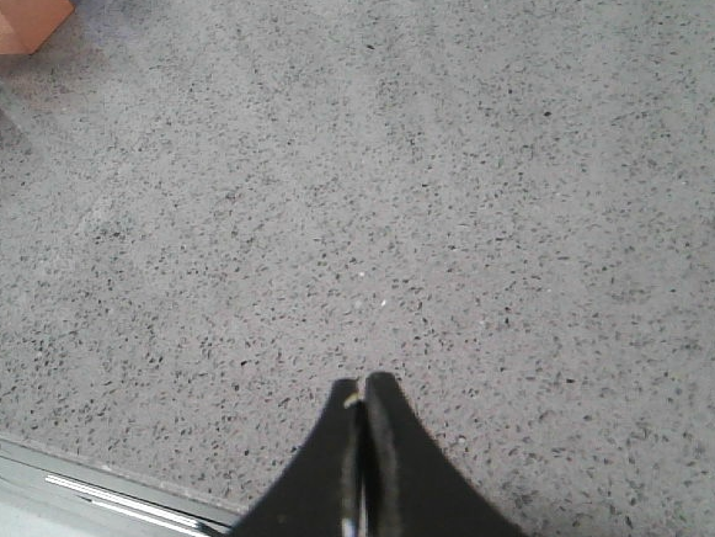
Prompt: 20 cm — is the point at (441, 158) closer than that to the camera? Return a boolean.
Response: false

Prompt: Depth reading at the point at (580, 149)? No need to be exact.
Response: 29 cm

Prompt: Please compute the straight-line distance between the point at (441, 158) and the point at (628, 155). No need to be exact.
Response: 9 cm

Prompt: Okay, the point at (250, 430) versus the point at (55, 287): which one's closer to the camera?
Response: the point at (250, 430)

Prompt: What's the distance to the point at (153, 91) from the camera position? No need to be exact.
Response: 40 cm

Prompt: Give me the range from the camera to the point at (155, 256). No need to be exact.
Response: 31 cm

